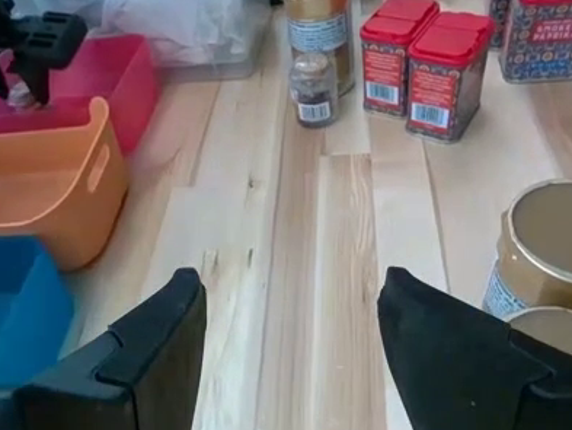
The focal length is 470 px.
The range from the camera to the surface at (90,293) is 14.2 in.
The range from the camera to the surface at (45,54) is 15.0 in.
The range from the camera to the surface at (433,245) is 13.6 in.
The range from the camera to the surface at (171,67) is 20.7 in.
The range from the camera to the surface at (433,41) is 14.5 in.
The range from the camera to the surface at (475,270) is 12.9 in.
